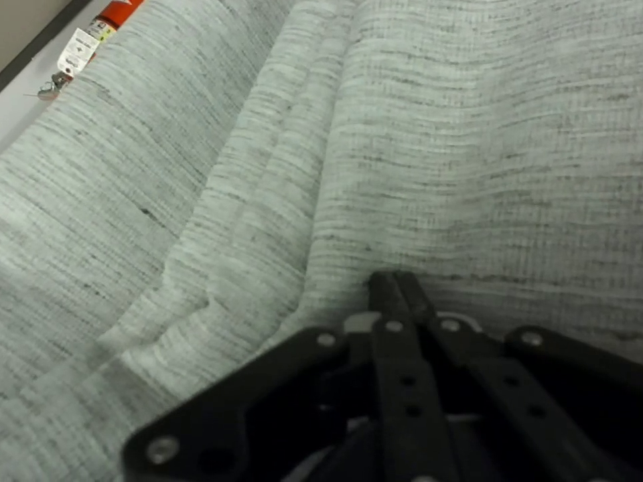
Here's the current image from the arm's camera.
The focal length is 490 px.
**Let me know the depth of point <98, 45>. Report lengths in cm.**
147 cm

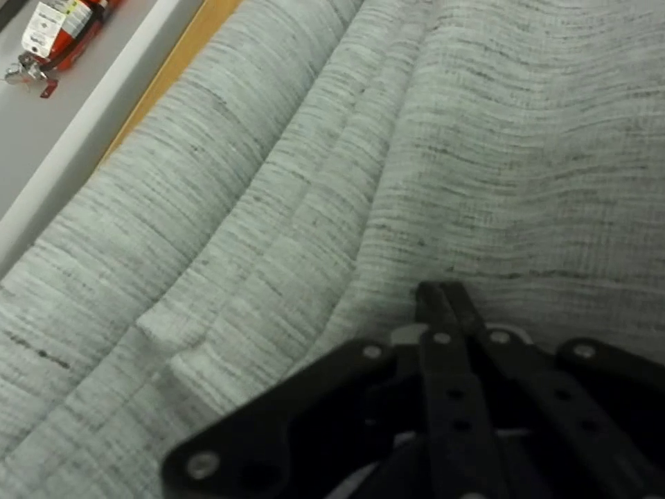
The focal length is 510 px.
**Let me know the depth of point <507, 461>. Report lengths in cm.**
9 cm

